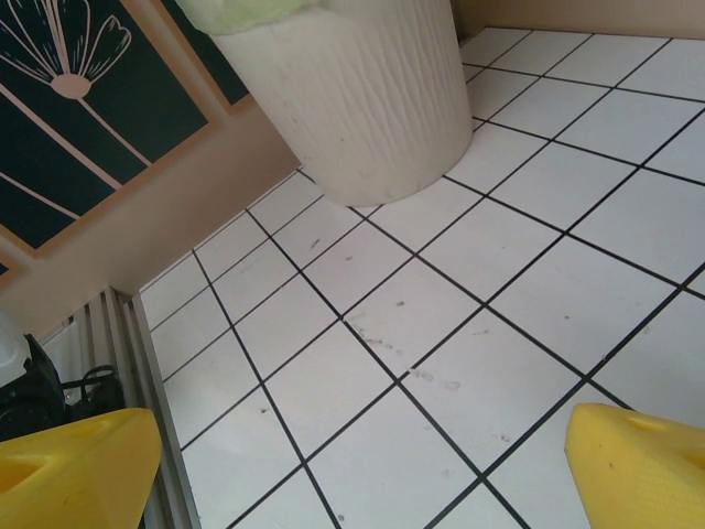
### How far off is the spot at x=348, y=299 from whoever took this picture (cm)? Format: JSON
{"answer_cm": 44.9}

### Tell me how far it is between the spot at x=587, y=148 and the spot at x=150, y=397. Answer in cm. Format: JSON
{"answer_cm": 53.8}

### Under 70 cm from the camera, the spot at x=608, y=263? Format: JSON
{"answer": true}

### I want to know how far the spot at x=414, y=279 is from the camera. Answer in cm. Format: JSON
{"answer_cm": 42.8}

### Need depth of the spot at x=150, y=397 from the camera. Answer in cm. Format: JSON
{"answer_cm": 48.0}

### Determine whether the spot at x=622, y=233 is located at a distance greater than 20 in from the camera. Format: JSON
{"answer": false}

